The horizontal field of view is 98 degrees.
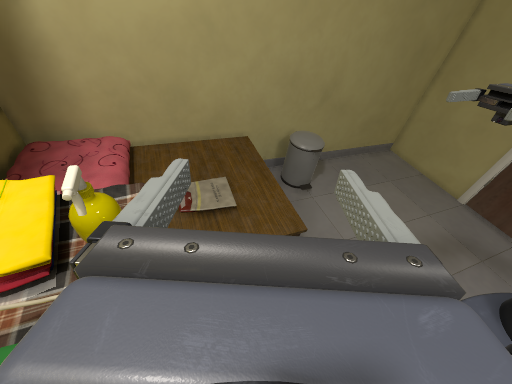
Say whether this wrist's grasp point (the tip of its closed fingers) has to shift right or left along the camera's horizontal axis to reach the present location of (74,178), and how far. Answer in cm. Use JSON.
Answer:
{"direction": "left", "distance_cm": 29.7}

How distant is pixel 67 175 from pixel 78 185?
0.021m

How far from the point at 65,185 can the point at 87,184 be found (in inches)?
2.30

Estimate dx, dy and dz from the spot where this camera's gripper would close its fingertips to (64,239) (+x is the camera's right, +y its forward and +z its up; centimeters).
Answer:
(-40.5, 30.3, -11.0)

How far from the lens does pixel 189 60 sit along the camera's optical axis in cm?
116.6

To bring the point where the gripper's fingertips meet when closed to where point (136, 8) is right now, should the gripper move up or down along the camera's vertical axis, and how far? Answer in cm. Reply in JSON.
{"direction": "up", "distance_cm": 78.0}

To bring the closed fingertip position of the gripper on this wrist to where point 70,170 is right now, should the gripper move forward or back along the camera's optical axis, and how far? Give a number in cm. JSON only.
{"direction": "forward", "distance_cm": 20.4}

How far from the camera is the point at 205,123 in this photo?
4.709 ft

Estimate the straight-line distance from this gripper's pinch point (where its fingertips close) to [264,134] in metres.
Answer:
1.554

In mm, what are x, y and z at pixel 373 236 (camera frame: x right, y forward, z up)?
(58, 110, -22)

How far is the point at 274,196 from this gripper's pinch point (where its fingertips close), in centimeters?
102.4

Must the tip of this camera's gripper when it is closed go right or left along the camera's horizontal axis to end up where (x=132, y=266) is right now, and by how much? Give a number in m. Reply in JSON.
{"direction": "left", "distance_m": 0.041}

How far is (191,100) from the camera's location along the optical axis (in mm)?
1307

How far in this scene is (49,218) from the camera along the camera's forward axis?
43.6 centimetres

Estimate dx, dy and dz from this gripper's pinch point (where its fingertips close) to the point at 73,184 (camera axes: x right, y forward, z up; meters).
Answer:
(-0.291, 0.186, 0.000)

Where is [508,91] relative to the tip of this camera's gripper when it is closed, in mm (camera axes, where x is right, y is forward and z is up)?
(510, 293, 194)

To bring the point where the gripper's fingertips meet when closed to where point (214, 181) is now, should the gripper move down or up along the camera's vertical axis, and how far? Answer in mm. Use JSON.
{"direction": "up", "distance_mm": 44}

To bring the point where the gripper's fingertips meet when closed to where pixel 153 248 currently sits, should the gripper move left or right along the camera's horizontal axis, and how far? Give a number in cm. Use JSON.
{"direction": "left", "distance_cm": 3.8}

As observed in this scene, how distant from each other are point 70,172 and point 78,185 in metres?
0.024

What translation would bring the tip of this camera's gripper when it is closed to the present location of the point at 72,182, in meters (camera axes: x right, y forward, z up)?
(-0.293, 0.187, 0.004)
